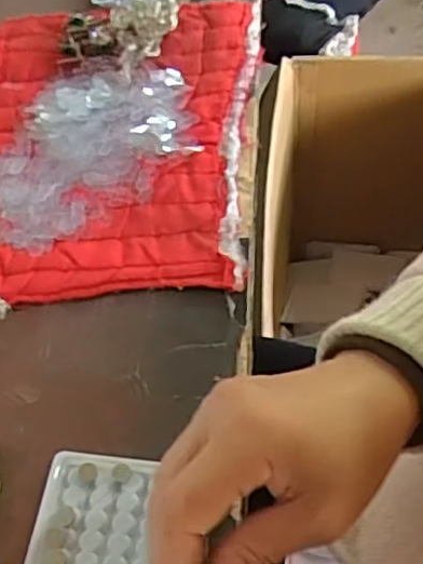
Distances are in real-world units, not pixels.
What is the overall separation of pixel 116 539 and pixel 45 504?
48mm

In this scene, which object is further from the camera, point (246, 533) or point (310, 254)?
point (310, 254)

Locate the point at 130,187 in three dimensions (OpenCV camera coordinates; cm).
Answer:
(-6.0, -6.9, 51.4)

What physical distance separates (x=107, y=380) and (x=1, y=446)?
0.242 ft

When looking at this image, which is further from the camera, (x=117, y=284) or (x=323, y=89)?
(x=323, y=89)

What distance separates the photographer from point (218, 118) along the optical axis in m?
0.543

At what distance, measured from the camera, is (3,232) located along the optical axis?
49.7cm

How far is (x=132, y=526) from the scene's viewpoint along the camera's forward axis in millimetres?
374

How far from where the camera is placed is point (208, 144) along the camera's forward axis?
20.95 inches

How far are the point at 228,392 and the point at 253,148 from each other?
312mm

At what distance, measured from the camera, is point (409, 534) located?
16.25 inches

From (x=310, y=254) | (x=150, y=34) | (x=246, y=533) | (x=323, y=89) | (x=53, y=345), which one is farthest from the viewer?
(x=310, y=254)

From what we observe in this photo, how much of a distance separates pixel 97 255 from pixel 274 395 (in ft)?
0.827

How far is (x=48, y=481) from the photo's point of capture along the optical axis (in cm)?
39.3

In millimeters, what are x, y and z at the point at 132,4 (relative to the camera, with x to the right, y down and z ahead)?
(-65, -226, 577)

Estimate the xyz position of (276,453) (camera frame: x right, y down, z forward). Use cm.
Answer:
(2.4, 6.2, 24.1)

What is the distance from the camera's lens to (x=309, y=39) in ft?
3.125

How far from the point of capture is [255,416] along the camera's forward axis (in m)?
0.244

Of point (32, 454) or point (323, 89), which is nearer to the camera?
point (32, 454)

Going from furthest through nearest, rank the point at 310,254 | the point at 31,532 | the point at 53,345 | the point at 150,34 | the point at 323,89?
the point at 310,254 > the point at 323,89 > the point at 150,34 > the point at 53,345 > the point at 31,532

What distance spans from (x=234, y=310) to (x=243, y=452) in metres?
0.218

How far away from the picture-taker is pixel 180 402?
1.366 ft

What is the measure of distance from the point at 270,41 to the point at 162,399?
649 millimetres
